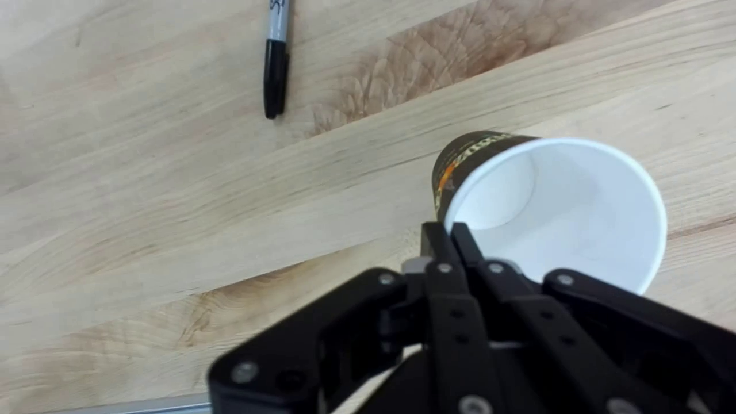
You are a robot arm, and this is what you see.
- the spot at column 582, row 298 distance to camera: 11.3 cm.
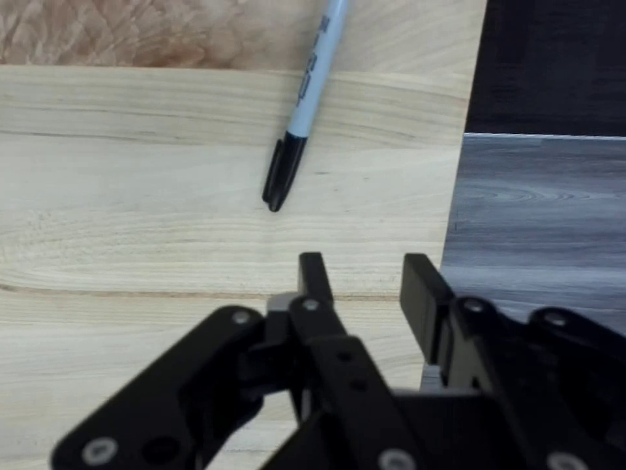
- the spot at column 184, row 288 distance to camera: 31.5 cm.
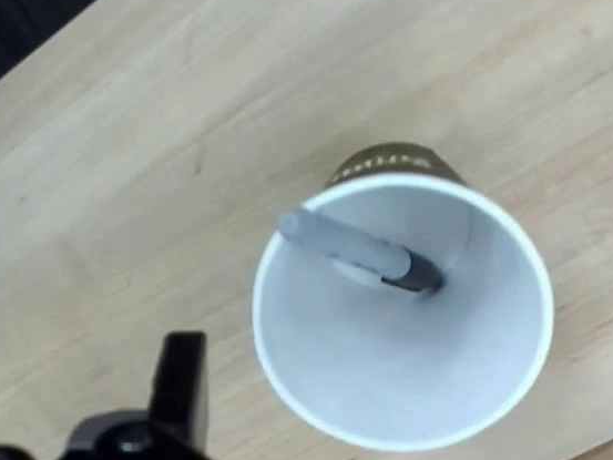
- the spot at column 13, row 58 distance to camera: 124.1 cm.
